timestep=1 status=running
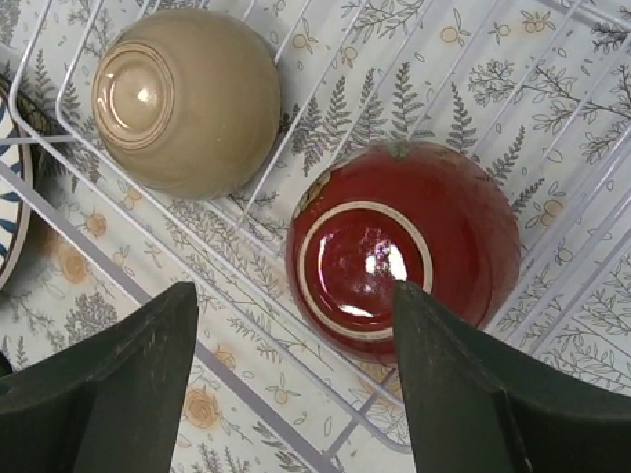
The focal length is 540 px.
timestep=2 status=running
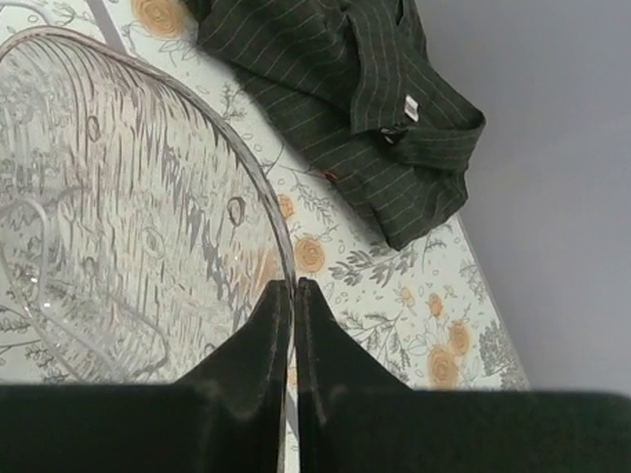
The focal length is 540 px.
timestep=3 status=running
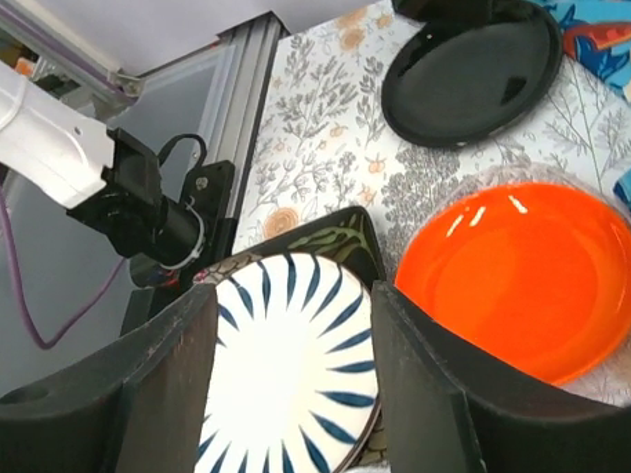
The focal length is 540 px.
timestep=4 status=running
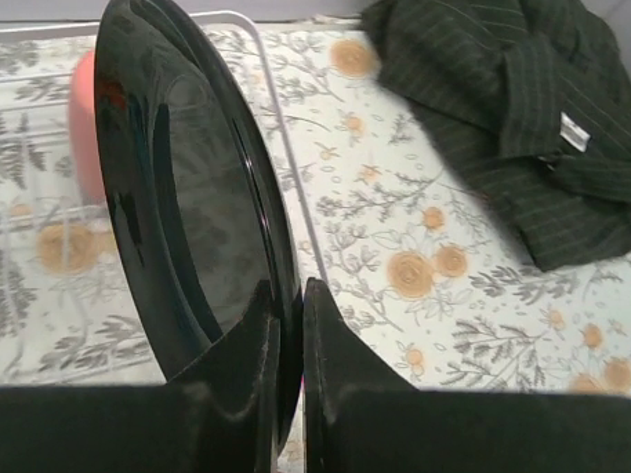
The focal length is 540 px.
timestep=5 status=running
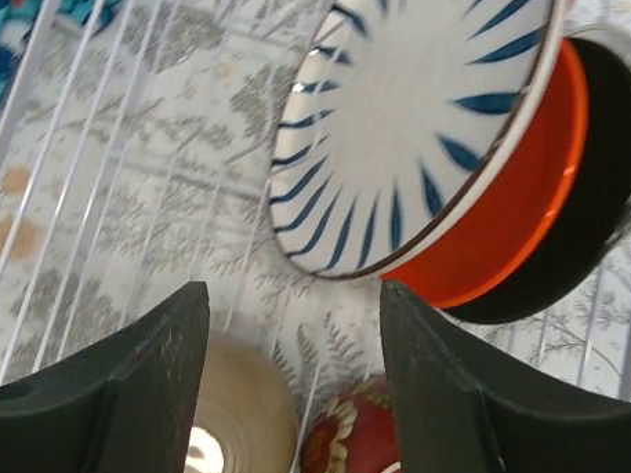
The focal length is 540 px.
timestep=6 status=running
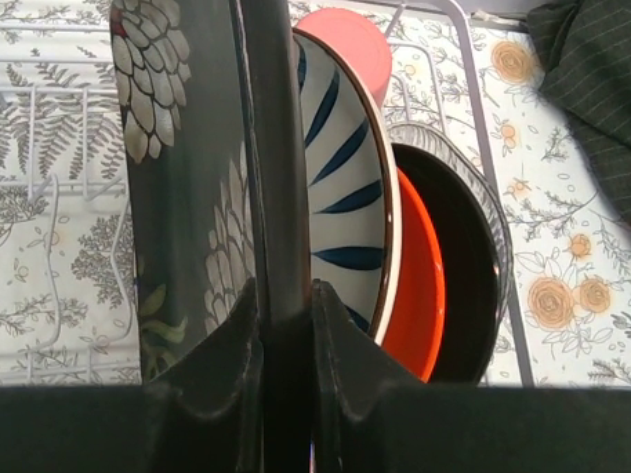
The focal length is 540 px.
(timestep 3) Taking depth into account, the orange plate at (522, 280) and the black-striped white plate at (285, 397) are 0.184 m apart.
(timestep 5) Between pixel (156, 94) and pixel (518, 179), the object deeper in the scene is pixel (156, 94).
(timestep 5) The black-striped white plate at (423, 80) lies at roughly 0.251 m from the camera.
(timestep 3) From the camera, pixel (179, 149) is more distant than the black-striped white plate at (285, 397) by 0.275 m.
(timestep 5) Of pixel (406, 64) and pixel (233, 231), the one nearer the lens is pixel (406, 64).
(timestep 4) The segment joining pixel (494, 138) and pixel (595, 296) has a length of 0.171 m.
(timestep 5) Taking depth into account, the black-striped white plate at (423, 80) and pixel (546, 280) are 0.104 m apart.
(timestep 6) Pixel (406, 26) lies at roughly 0.440 m from the camera.
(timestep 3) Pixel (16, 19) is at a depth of 0.680 m.
